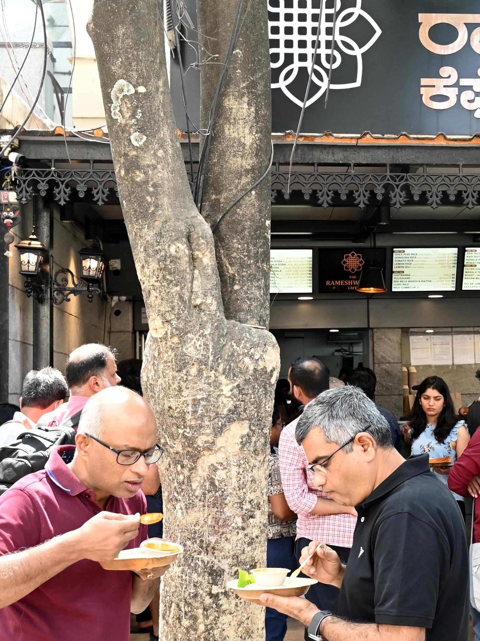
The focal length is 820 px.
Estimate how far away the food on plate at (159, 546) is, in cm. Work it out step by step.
Endpoints: (141, 543), (181, 549)
Real span ≈ 11.8 cm
Apparent span = √((181 - 141)² + (549 - 543)²) = 40 px
Distance from the camera = focal length × real span / apparent span = 820 × 11.8 / 40 = 241.9 cm
